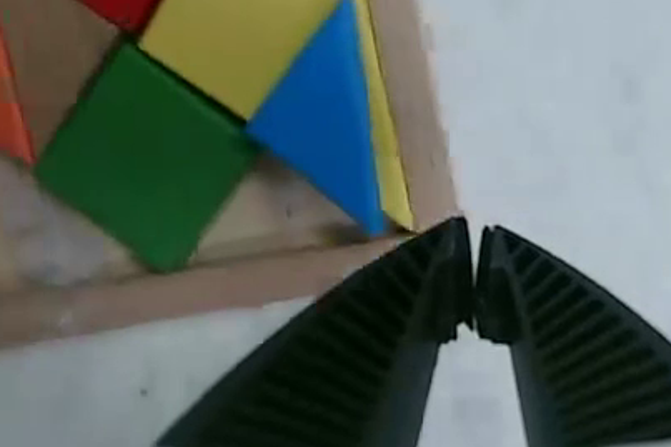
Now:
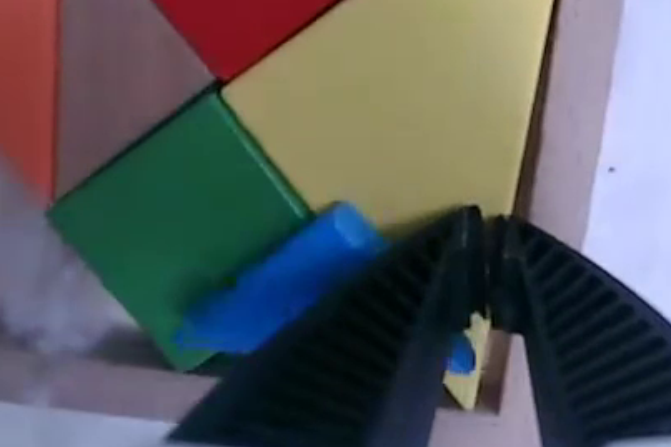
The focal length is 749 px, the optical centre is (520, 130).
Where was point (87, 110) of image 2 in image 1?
[38, 86]
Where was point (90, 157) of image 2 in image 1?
[49, 121]
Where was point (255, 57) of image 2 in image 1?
[140, 9]
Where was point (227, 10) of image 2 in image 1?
out of view
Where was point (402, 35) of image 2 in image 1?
out of view
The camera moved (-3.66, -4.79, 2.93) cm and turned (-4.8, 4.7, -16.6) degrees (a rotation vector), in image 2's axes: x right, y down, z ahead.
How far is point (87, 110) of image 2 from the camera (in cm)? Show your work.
In image 1: (38, 86)
Lens distortion: small
With the camera's turn undone = (38, 86) rotated by (4.8, -4.7, 16.6) degrees = (-17, -137)
Shift in y = -137 − 110 = -247 px
Pixels from centre = -137 − 130 = -267 px
Depth = (focal length × move down − pixels from centre × move ahead) / shift = (749 × (-4.79) − (-267) × 2.93) / (-247) = (-3587.71 − (-782.31)) / (-247) = -2805.4 / (-247) = 11.4 cm
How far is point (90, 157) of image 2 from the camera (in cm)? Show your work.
In image 1: (49, 121)
Lens distortion: small
With the camera's turn undone = (49, 121) rotated by (4.8, -4.7, 16.6) degrees = (-14, -97)
Shift in y = -97 − 157 = -254 px
Pixels from centre = -97 − 130 = -227 px
Depth = (focal length × move down − pixels from centre × move ahead) / shift = (749 × (-4.79) − (-227) × 2.93) / (-254) = (-3587.71 − (-665.11)) / (-254) = -2922.6 / (-254) = 11.5 cm
